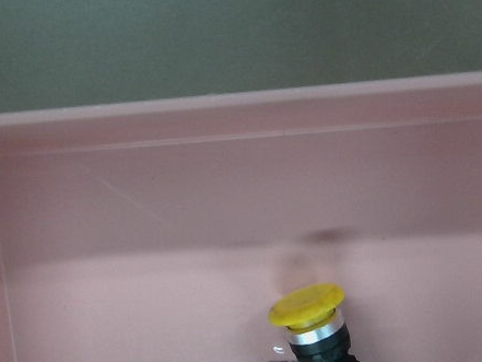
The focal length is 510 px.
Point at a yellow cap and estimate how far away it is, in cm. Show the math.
Position in the image: (307, 306)
Edge pixels: (270, 319), (343, 295)
Apparent size = sqrt((343 - 270)^2 + (319 - 295)^2) = 77 px
Physical size ≈ 3.6 cm
Depth = focal length * physical size / apparent size = 510 * 3.6 / 77 = 23.8 cm
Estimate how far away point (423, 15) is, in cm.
25.0
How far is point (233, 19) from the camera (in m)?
0.257
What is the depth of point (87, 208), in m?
0.271
